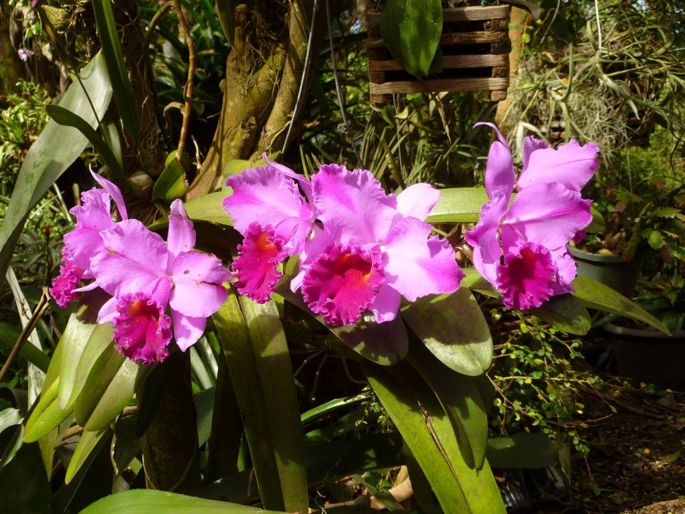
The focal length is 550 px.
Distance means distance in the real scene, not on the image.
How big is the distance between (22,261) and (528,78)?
78.4 inches

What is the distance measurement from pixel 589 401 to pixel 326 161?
3.92 feet

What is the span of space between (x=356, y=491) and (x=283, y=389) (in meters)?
0.72

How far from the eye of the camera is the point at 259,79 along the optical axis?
1.04 metres

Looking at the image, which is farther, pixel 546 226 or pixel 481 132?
pixel 481 132

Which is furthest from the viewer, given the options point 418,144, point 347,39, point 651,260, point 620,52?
point 651,260

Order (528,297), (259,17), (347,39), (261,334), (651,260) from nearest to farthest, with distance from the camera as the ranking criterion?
(528,297)
(261,334)
(259,17)
(347,39)
(651,260)

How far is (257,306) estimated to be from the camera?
0.65 m

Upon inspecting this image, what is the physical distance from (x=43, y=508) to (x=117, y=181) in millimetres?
488

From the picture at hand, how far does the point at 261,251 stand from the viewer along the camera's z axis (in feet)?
1.82

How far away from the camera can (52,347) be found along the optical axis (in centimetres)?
143

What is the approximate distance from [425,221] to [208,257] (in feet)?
0.75

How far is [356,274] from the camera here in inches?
20.8

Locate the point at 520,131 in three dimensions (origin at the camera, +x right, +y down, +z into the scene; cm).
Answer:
(61, -43, 192)

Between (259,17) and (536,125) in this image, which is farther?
(536,125)

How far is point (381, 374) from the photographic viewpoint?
2.10 ft

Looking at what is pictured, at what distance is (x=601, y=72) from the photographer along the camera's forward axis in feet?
6.24

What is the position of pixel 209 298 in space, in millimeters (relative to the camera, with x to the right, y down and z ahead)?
(-134, 42, 560)

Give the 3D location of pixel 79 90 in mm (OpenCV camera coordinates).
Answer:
(-402, -255, 848)

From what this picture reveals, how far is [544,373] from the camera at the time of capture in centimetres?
124

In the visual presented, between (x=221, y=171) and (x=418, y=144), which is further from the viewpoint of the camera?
(x=418, y=144)

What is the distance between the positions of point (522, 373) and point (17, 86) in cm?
195

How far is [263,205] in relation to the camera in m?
0.56
